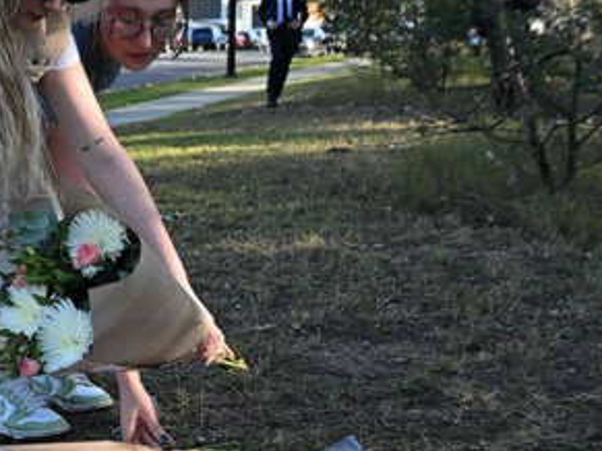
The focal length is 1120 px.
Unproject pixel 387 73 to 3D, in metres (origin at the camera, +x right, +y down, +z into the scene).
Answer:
(0.48, -0.85, 6.31)

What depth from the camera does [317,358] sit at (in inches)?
143

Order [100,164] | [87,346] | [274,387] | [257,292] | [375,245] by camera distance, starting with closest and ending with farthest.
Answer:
[87,346]
[100,164]
[274,387]
[257,292]
[375,245]

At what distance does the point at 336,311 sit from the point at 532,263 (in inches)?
43.5

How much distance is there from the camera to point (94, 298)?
2062mm

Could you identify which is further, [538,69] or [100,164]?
[538,69]

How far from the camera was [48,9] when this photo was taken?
2.27 m

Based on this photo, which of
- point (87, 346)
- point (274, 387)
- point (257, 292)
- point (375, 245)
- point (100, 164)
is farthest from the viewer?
point (375, 245)

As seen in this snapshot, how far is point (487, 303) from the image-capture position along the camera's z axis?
4185mm

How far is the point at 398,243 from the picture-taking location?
5265 mm

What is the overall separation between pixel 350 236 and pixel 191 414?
7.77 feet

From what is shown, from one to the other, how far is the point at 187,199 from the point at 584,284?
2742mm

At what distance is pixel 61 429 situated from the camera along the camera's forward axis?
2971 millimetres

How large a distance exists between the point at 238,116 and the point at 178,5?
9766 mm

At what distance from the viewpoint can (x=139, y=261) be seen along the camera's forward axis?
2102 millimetres

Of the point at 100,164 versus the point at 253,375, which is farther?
the point at 253,375

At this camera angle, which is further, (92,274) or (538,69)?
(538,69)

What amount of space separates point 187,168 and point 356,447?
538 cm

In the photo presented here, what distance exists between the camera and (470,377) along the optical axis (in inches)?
135

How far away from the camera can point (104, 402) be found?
3237 mm

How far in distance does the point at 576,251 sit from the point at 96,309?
3325 millimetres

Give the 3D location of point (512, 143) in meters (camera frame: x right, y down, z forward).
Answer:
(1.15, -0.44, 6.17)

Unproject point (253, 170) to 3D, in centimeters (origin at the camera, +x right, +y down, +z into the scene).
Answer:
(-32, -37, 758)
